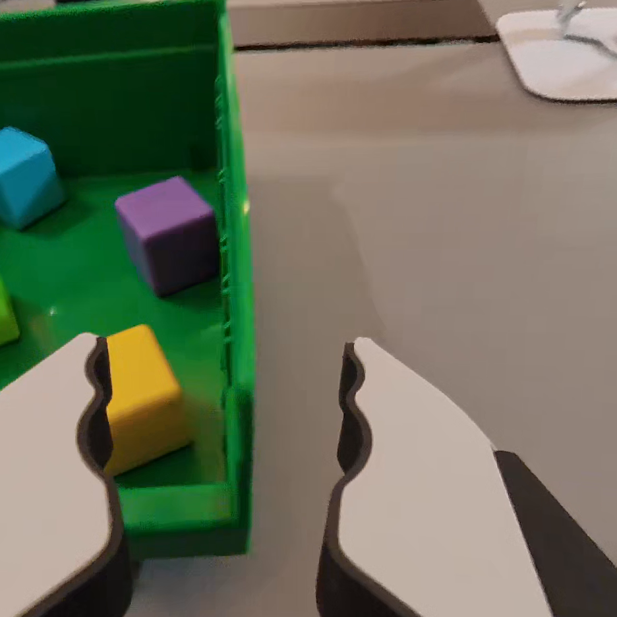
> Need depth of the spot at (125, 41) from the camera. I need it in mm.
About 319 millimeters.
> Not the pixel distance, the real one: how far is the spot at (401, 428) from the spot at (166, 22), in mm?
About 299 millimeters.
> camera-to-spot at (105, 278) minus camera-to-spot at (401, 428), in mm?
About 204 millimeters.
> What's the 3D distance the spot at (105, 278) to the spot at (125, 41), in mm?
About 137 millimeters.
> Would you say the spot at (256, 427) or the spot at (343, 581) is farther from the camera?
The spot at (256, 427).
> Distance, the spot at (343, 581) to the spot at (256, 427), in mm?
About 173 millimeters.
